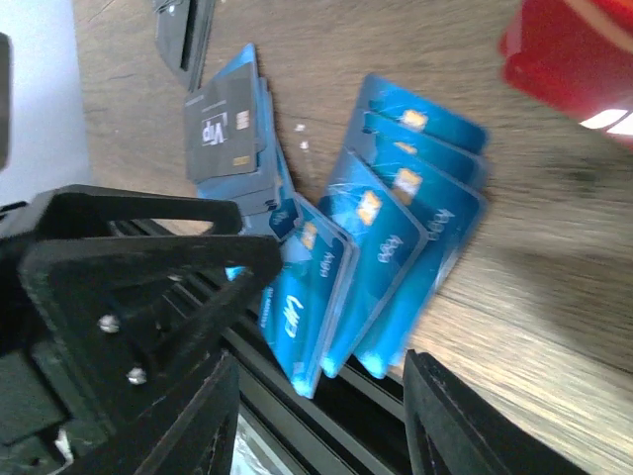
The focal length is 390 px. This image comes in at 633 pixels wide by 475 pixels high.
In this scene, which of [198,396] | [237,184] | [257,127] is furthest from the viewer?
[237,184]

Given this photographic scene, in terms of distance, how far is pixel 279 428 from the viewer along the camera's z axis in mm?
224

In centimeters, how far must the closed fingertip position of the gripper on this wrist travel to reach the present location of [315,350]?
8.0

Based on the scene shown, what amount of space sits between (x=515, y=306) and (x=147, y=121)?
0.988ft

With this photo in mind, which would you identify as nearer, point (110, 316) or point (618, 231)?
point (618, 231)

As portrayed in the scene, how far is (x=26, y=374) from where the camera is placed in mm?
103

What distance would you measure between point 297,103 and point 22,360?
137 millimetres

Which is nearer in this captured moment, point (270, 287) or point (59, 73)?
point (270, 287)

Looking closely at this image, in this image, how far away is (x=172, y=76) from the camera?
264 millimetres

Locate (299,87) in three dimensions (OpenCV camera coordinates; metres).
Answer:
(-0.007, -0.066, 0.170)

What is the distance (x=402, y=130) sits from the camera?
0.132m

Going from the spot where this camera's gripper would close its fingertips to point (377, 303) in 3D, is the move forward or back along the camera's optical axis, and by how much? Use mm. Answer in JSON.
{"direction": "forward", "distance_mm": 46}

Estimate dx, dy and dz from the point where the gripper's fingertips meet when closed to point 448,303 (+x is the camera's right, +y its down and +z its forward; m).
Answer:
(0.044, -0.012, 0.036)

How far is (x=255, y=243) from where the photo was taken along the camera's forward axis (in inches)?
5.60

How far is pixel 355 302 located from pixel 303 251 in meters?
0.038

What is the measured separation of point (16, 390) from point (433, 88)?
0.149 metres

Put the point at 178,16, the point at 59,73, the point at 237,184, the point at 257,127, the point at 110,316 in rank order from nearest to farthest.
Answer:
the point at 110,316, the point at 257,127, the point at 237,184, the point at 178,16, the point at 59,73

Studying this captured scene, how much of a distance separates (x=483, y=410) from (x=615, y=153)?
2.79 inches

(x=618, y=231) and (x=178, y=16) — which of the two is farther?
(x=178, y=16)

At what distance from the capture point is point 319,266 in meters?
0.166

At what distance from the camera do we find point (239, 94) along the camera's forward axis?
0.648ft

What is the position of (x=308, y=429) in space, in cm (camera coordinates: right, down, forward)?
(-0.3, 10.2, 20.4)

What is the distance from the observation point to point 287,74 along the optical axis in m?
0.175

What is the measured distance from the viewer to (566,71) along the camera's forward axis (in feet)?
0.295

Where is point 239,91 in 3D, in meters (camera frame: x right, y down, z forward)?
(-0.038, -0.075, 0.197)

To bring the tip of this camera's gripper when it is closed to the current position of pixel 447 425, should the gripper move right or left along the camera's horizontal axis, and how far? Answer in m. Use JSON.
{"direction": "right", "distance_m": 0.020}

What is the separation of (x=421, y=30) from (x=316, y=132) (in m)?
0.059
